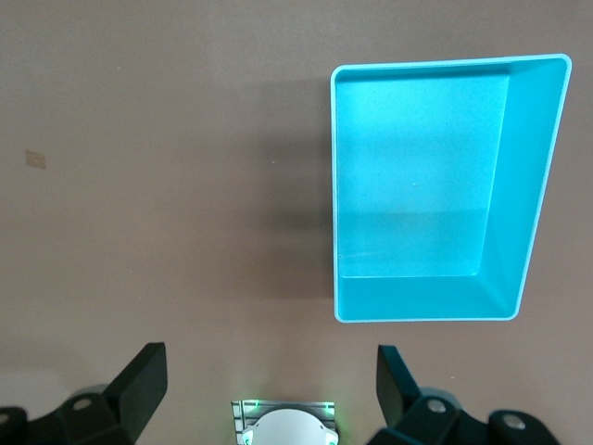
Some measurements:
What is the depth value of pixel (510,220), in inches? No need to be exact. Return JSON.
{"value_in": 18}
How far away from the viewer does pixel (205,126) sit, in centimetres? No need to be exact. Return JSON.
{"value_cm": 50}
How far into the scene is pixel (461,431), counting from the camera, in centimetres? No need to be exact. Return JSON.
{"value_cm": 10}
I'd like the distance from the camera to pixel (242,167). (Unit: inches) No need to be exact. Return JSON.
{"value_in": 20}
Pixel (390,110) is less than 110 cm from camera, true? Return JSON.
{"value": true}
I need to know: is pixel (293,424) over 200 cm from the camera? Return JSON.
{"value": false}
